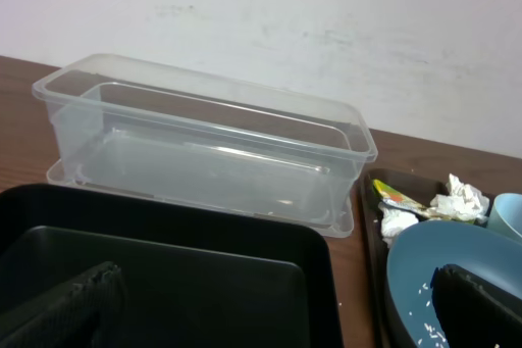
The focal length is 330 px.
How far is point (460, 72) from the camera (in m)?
0.581
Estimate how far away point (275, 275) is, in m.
0.295
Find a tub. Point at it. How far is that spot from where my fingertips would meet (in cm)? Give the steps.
Where the fingertips would meet: pixel (275, 282), depth ≈ 9.5 cm
Tub: pixel (206, 145), depth ≈ 31.2 cm
Ahead = object depth - fingertip depth = 31.2 - 9.5 = 21.7 cm
Right of the fingertips ≈ -6.7 cm
Down from the fingertips ≈ -5.2 cm
Distance = sqrt(ahead^2 + right^2 + down^2) = sqrt(21.7^2 + (-6.7)^2 + (-5.2)^2) = 23.3 cm
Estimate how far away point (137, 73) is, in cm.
39.3
